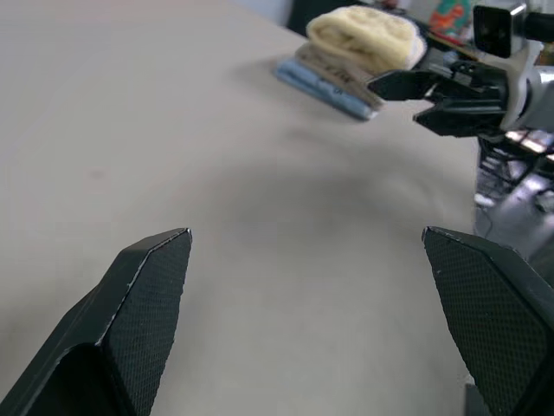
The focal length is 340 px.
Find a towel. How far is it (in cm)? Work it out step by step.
Location: (289, 71)
Opposite edges: (279, 64), (368, 119)
Size in the image = sqrt((368 - 279)**2 + (119 - 64)**2) = 105 px
Physical size ~ 16.2 cm
Distance = focal length * physical size / size in the image = 340 * 16.2 / 105 = 52.5 cm
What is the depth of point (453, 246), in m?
0.086
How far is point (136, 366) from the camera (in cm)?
6.5
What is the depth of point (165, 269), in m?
0.082
